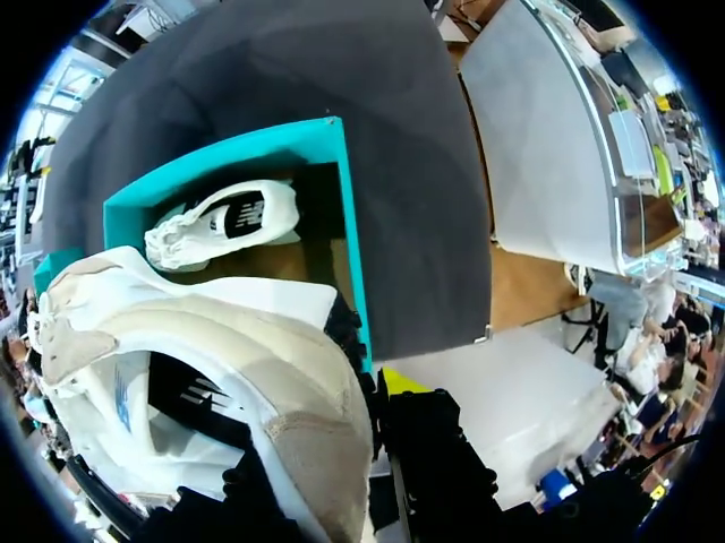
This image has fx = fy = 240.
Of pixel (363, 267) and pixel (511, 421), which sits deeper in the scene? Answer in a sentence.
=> Between pixel (363, 267) and pixel (511, 421), the object deeper in the scene is pixel (511, 421).
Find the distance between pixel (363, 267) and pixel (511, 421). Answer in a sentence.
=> The estimated distance from pixel (511, 421) to pixel (363, 267) is 181.5 centimeters.
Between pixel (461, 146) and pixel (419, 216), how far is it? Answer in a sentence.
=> Taking depth into account, pixel (419, 216) and pixel (461, 146) are 15.3 centimeters apart.
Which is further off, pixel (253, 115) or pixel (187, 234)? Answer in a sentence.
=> Between pixel (253, 115) and pixel (187, 234), the greater distance from the camera belongs to pixel (253, 115).
